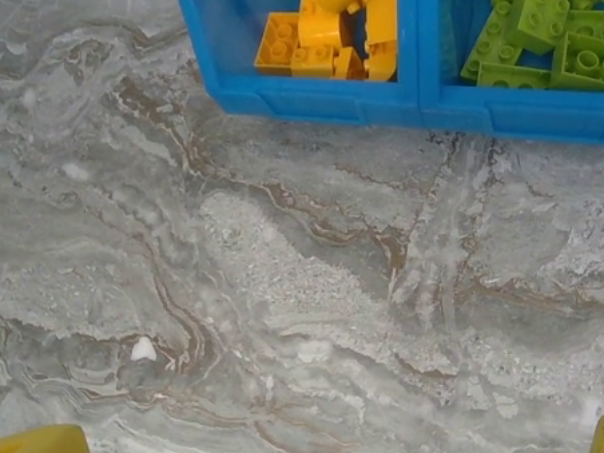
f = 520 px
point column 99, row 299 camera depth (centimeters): 41.9
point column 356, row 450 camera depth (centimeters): 31.8
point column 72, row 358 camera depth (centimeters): 41.0
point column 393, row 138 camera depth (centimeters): 37.7
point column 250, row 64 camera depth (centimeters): 40.3
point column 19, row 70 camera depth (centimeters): 54.0
